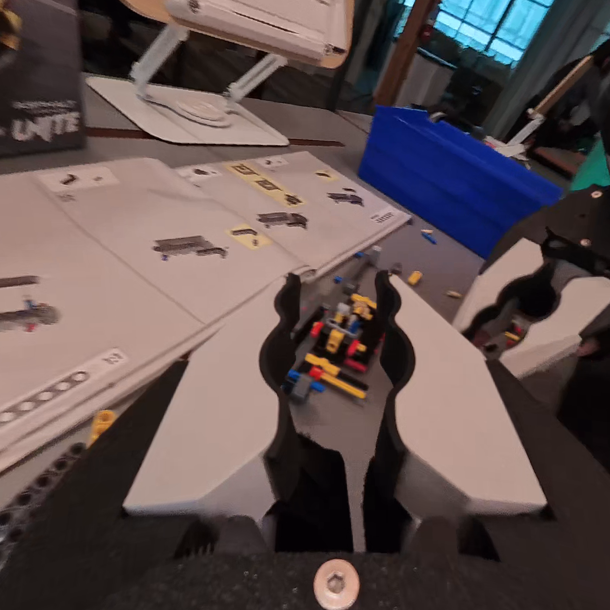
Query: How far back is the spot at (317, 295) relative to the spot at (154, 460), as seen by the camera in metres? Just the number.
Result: 0.247
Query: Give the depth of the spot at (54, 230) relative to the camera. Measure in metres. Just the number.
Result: 0.276
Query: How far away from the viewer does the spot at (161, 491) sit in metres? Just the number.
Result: 0.066
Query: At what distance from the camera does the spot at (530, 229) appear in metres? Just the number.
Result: 0.248
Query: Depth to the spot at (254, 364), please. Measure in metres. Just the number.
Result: 0.094
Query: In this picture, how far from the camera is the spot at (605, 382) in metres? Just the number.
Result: 0.340
